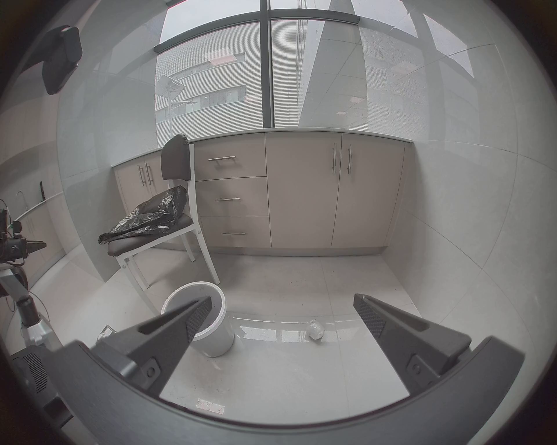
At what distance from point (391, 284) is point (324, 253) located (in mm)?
478

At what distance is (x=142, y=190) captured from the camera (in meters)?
0.82

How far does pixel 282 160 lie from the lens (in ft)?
2.33

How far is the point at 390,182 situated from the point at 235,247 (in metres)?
1.05

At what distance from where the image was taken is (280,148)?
685 millimetres

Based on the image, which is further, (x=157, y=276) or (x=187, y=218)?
(x=157, y=276)

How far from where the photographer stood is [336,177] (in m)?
0.72

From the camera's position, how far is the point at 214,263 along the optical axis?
3.212 feet

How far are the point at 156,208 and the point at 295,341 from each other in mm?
816

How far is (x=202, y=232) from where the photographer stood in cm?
93.8

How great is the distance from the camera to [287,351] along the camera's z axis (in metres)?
0.48

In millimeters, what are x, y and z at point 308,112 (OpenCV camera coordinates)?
(240, -874, 1015)

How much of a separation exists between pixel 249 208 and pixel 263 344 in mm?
670

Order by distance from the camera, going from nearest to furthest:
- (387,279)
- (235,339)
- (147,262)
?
(235,339) → (387,279) → (147,262)

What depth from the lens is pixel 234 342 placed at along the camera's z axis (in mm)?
507

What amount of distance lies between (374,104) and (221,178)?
1259mm

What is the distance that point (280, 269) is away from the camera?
3.014ft

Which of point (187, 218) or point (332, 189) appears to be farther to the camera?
point (332, 189)

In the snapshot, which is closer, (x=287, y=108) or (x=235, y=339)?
(x=235, y=339)

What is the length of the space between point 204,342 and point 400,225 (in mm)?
1100

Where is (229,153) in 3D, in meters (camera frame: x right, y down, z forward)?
(-0.251, -0.352, 0.710)

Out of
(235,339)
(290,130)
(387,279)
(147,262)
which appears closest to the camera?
(235,339)

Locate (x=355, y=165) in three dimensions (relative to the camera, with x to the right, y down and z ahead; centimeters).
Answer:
(39.3, -29.0, 68.6)
